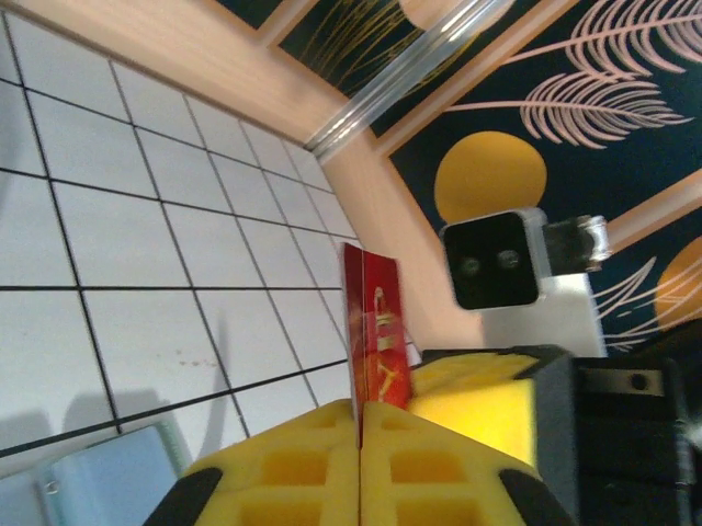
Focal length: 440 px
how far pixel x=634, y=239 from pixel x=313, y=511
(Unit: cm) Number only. 69.2
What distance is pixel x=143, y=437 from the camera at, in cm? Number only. 27.5
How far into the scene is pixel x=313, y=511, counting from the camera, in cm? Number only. 5.8
